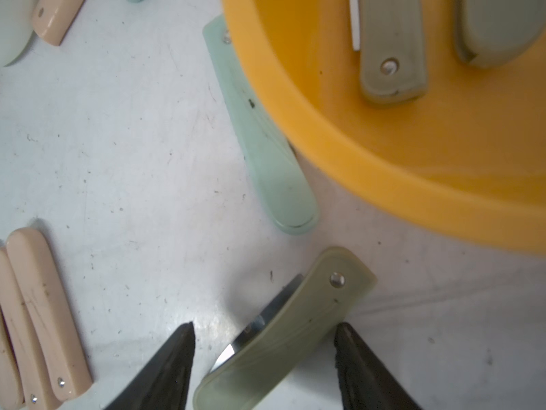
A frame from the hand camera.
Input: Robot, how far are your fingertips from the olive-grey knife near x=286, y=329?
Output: Around 0.011 meters to the olive-grey knife near x=286, y=329.
